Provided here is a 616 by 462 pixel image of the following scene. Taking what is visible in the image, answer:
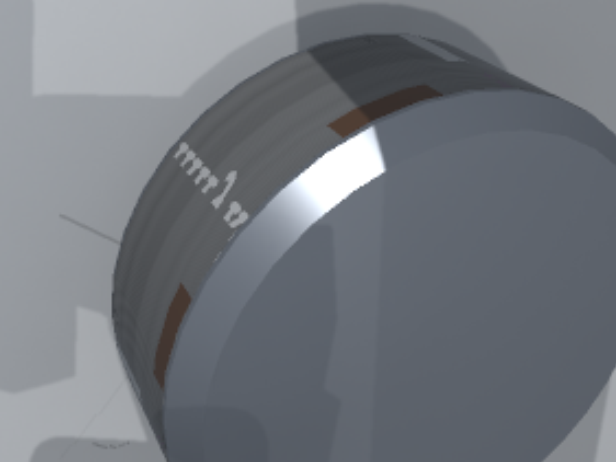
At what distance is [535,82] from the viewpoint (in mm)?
157

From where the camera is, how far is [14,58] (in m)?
0.110

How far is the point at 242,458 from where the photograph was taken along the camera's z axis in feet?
0.385

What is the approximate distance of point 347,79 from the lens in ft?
0.379

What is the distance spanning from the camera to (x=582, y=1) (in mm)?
153

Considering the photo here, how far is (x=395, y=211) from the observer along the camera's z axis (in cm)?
10.8

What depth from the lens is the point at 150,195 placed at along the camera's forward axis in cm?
12.2

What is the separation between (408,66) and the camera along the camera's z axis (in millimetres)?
117
